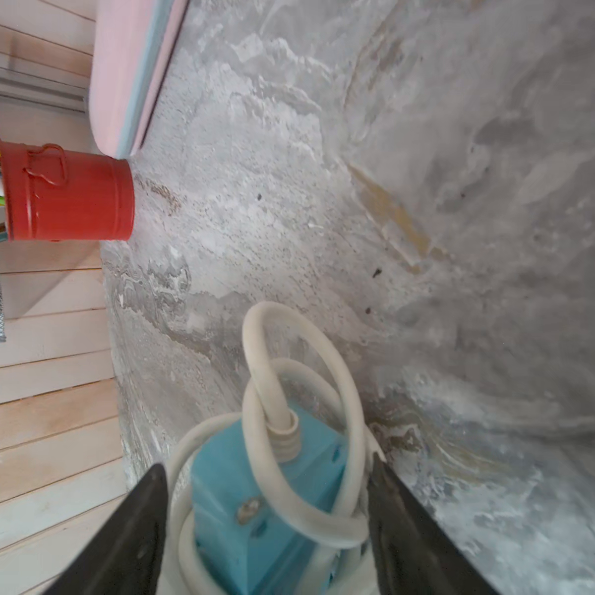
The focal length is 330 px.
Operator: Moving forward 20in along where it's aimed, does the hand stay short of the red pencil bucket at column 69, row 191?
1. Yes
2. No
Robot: 2
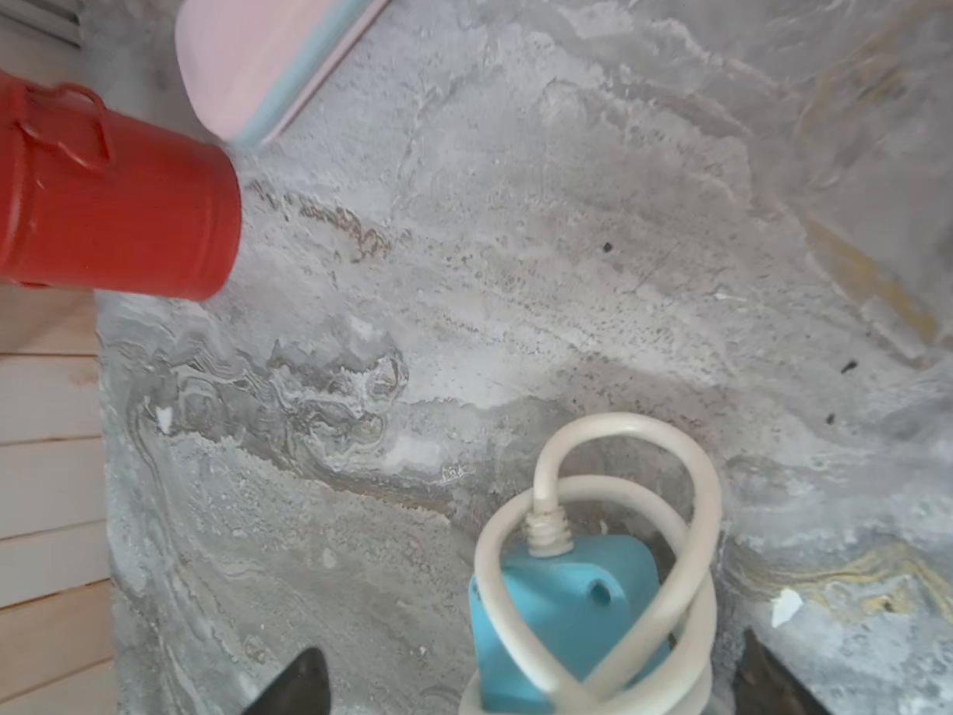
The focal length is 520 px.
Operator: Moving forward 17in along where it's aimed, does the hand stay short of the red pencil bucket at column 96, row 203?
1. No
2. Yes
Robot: 1
